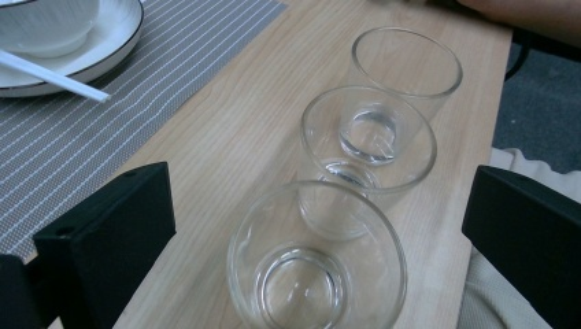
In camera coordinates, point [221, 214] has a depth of 8.7 in.
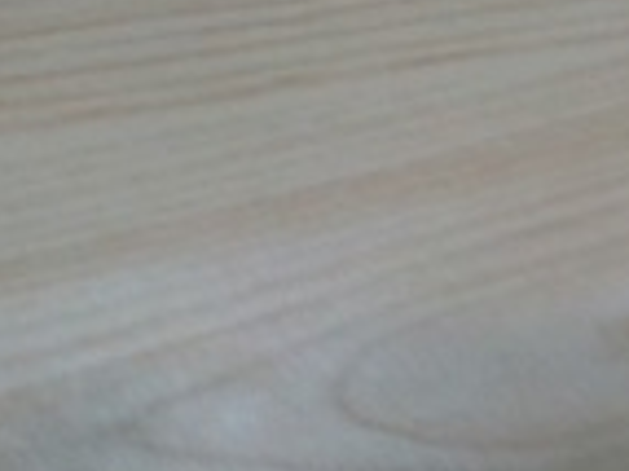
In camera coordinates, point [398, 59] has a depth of 6.3 in.
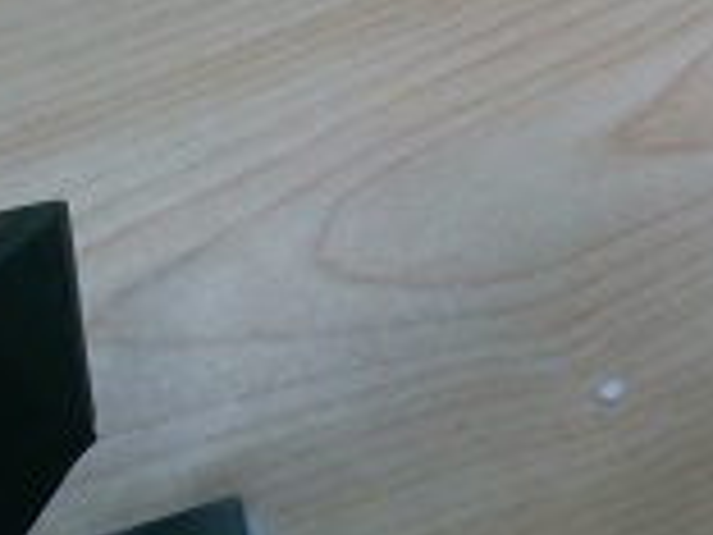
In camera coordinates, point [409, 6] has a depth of 5.6 in.
